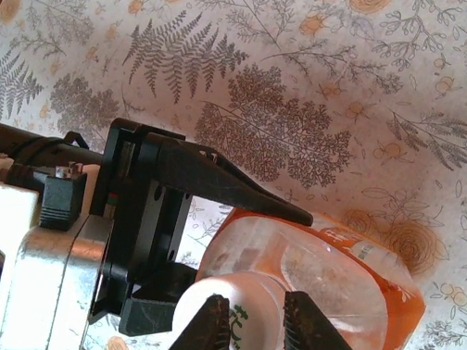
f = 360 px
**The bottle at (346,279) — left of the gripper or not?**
No.

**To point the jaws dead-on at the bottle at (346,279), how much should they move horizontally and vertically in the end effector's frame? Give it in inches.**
1.5 in to the right, 1.1 in down.

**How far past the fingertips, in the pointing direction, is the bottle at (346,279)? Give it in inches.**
1.8 in.

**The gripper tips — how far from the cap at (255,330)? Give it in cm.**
0.8 cm.

